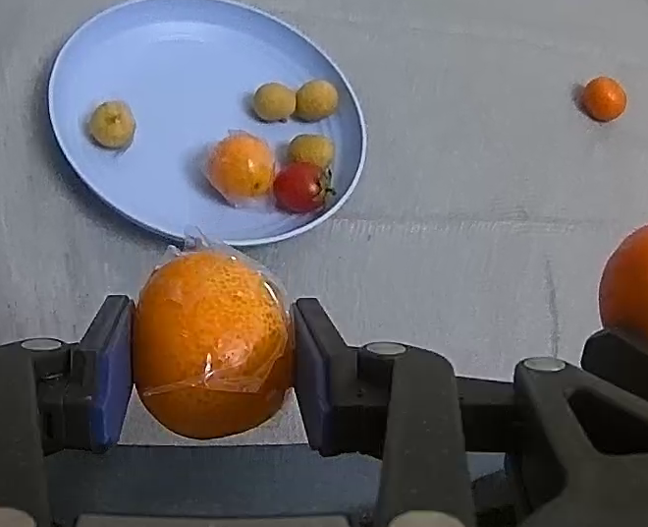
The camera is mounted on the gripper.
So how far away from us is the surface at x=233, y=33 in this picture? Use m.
About 0.476 meters from the camera.
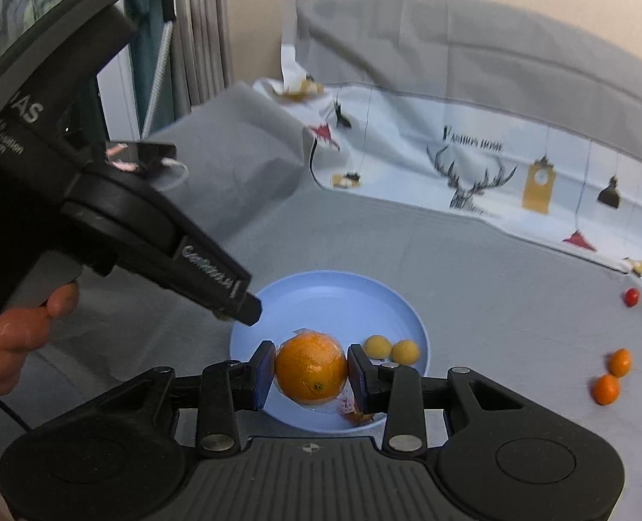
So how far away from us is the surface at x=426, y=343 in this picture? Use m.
About 0.292 meters from the camera.
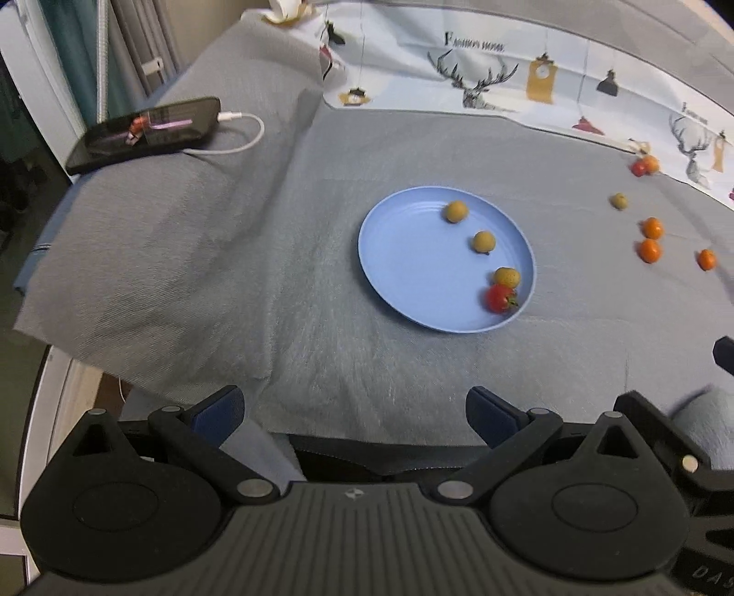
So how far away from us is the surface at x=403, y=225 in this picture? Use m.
About 0.381 meters from the camera.
